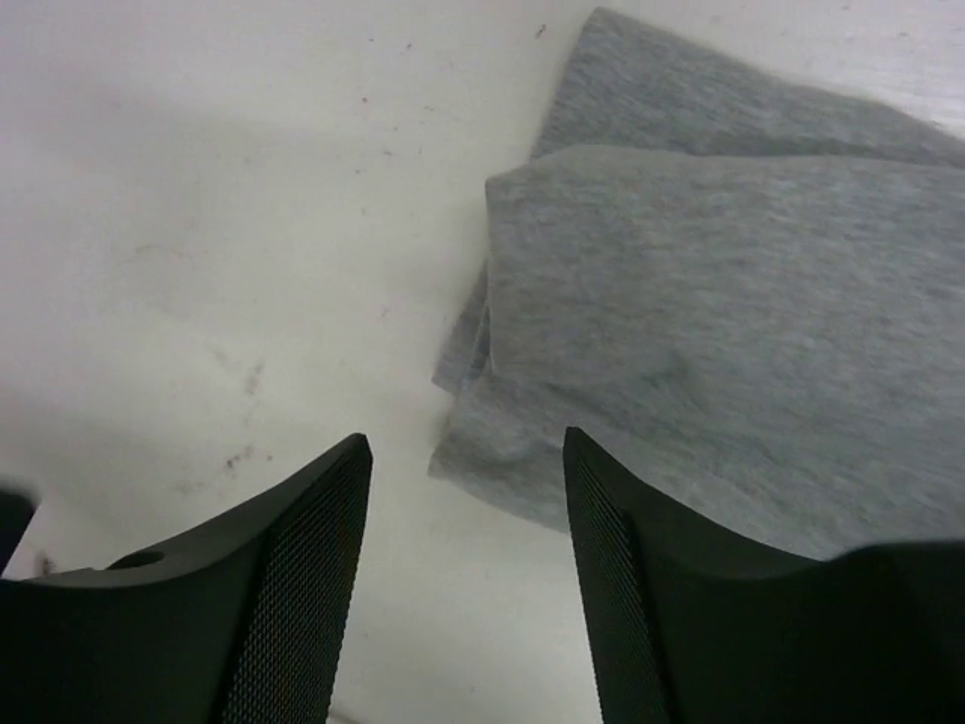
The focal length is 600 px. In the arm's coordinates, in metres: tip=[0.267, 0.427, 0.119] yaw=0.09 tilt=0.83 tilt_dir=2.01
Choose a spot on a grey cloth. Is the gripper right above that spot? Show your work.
Grey cloth: pixel (745, 323)
Going straight down, the gripper lands at: (558, 390)
Gap right in the picture ≈ 0.068 m
Gap up in the picture ≈ 0.027 m
Picture right, in the arm's axes = (cos(yaw), sin(yaw)) = (cos(0.09), sin(0.09)) = (0.996, 0.090)
Picture up, in the arm's axes = (-sin(yaw), cos(yaw)) = (-0.090, 0.996)
Move = gap right · picture right + gap up · picture up = 0.068 · (0.996, 0.090) + 0.027 · (-0.090, 0.996) = (0.065, 0.033) m
Target = tip + move = (0.267, 0.427) + (0.065, 0.033) = (0.332, 0.460) m
Length of the move = √(0.065² + 0.033²) = 0.073 m
Lined up (within 0.02 m)? 0.073 ≥ 0.02, so no
